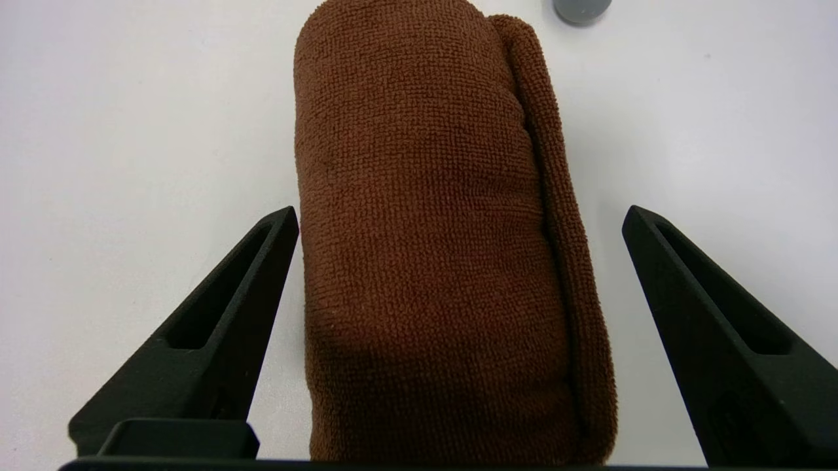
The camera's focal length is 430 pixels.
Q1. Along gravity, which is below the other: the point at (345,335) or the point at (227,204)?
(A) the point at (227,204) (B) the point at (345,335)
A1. (A)

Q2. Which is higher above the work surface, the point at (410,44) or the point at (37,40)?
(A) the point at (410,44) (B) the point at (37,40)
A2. (A)

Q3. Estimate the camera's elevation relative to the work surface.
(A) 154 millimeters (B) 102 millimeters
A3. (A)

